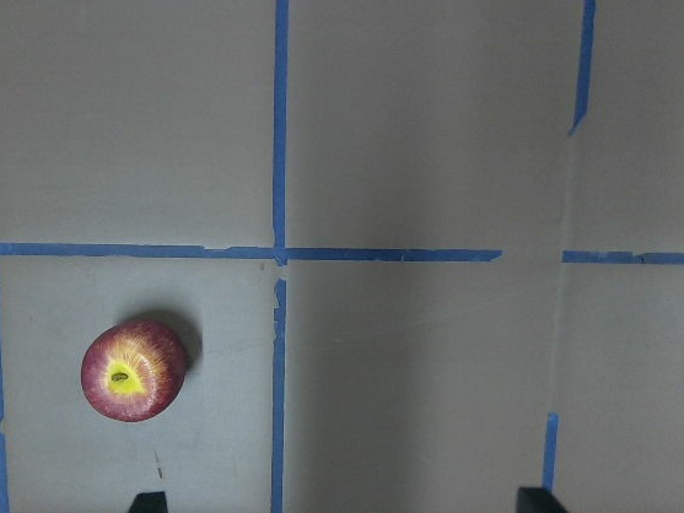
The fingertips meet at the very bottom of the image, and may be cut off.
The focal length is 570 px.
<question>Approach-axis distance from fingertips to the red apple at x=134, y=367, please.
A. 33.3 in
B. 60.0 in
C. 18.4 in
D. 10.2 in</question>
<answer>D. 10.2 in</answer>
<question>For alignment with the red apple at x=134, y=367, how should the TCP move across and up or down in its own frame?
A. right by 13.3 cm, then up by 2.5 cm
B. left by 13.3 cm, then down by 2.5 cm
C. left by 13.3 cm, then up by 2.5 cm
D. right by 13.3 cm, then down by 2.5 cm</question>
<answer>B. left by 13.3 cm, then down by 2.5 cm</answer>
